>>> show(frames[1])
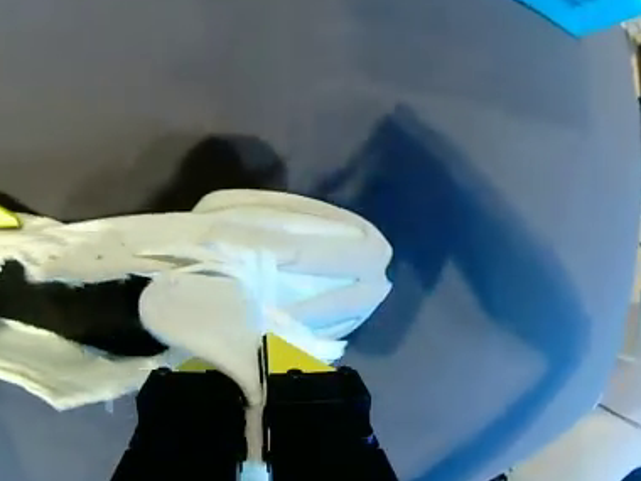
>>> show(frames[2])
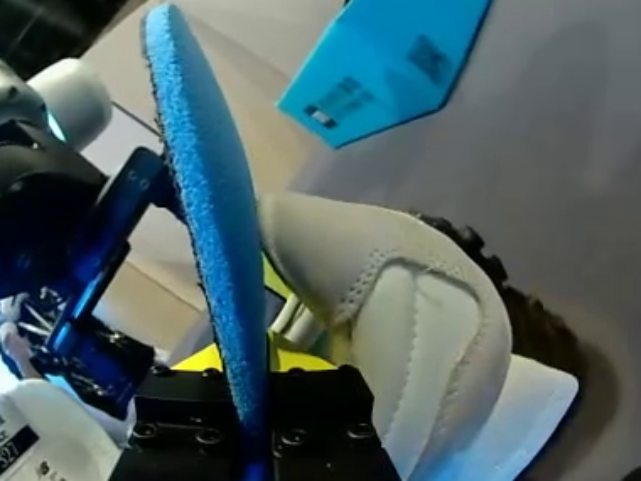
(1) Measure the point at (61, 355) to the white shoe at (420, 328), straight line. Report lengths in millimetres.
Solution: roughly 183 mm
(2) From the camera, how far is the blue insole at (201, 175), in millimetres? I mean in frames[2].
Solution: Its depth is about 65 mm.
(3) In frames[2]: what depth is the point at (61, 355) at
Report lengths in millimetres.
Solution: I'd estimate 152 mm.
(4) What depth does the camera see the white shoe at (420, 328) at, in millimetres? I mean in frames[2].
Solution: 90 mm.
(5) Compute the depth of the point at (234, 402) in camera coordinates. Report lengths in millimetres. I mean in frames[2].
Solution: Depth: 77 mm.
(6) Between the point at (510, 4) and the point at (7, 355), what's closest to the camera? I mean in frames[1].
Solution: Should be the point at (7, 355).
